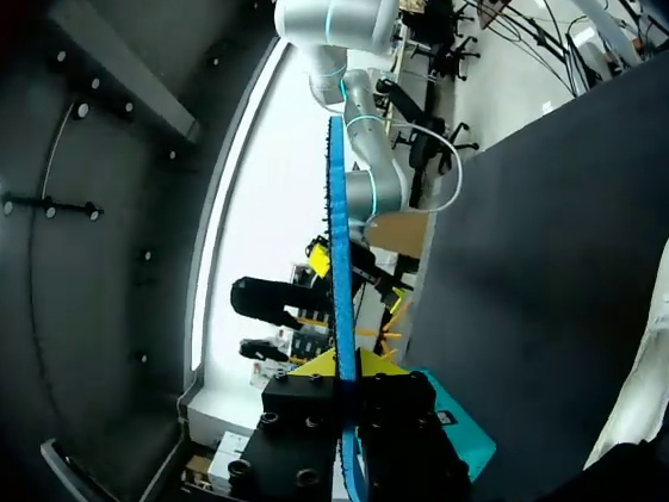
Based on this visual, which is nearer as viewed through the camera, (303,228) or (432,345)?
(432,345)

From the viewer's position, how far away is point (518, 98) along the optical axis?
1.29 metres

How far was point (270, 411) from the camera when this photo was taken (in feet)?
0.23

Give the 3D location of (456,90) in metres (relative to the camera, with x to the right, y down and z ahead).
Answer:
(1.527, -2.086, 2.474)

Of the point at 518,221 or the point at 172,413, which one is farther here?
the point at 172,413

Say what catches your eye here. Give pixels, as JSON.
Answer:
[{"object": "insole", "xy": [338, 247]}, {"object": "sneaker", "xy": [662, 344]}]

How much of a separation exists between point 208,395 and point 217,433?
2.099 feet

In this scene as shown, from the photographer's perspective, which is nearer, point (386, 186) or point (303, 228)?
point (386, 186)

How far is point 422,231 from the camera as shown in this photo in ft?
7.72

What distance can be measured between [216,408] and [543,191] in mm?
4029

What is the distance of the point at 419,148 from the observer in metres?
2.15

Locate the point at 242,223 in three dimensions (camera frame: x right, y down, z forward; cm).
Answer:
(-122.0, -36.3, 317.8)

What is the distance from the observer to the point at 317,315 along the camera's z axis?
2765 mm

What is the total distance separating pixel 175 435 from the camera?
99.96 inches

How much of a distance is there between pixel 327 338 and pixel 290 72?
388.3cm

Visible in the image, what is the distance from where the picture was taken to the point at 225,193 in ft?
9.34

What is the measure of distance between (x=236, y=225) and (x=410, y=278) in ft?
7.82

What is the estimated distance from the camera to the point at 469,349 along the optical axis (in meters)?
0.51
